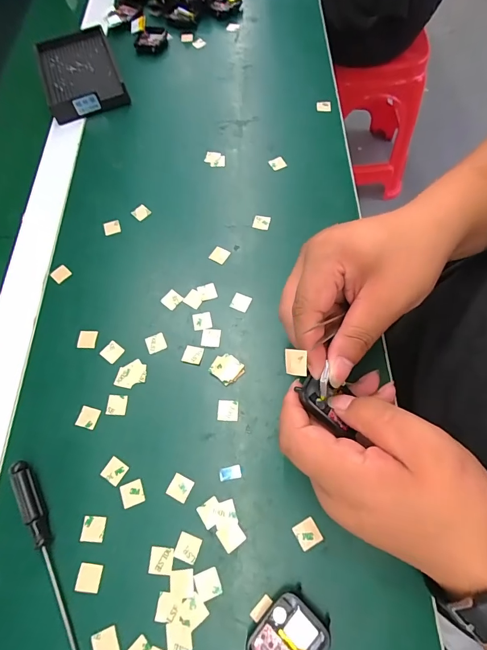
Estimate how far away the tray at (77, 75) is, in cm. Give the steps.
Edge pixels: (68, 34), (92, 115)
Actual span: about 10.4 cm
Span in the image = sqrt((92 - 68)^2 + (115 - 34)^2) = 84 px
Focal length: about 360 px
Distance = focal length * actual span / span in the image = 360 * 10.4 / 84 = 44.6 cm
